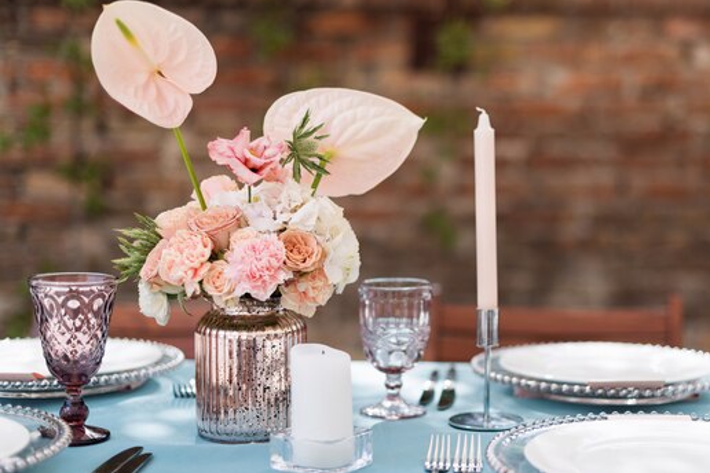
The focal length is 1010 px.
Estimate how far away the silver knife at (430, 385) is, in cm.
144.4
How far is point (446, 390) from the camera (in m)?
1.41
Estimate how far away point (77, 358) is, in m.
1.15
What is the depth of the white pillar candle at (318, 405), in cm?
105.4
